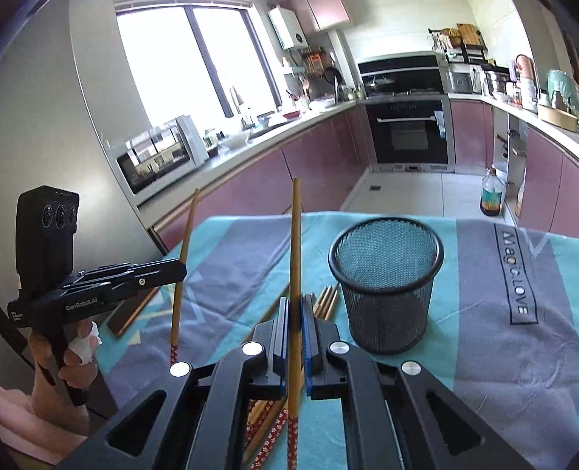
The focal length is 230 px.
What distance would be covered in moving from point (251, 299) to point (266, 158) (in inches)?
31.69

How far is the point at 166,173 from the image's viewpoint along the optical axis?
780mm

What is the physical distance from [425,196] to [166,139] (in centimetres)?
177.7

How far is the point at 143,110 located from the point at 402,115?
6.599 feet

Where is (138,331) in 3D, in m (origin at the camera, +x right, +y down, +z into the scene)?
(-0.241, 0.149, 0.287)

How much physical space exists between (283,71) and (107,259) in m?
2.166

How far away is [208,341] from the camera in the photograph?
0.792 ft

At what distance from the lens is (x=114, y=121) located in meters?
0.807

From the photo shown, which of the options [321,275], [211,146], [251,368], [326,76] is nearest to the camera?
[251,368]

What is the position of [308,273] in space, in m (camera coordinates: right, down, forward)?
(0.023, 0.048, 0.289)

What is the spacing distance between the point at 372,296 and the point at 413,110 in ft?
7.111

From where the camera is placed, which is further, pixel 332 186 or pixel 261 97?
pixel 261 97

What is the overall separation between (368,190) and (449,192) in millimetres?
735

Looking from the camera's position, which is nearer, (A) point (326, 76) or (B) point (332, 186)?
(B) point (332, 186)

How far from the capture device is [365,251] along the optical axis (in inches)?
7.39

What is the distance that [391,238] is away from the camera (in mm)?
179

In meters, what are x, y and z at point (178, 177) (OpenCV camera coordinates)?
(-0.435, -0.229, 0.821)

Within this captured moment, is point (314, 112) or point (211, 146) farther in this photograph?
point (314, 112)

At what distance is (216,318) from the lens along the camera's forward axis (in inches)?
10.66

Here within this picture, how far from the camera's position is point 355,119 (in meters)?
1.951

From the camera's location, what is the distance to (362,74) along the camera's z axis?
1979mm

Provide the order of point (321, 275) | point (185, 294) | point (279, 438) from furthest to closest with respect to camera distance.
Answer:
point (185, 294) > point (321, 275) > point (279, 438)

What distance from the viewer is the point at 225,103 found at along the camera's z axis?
1.528m
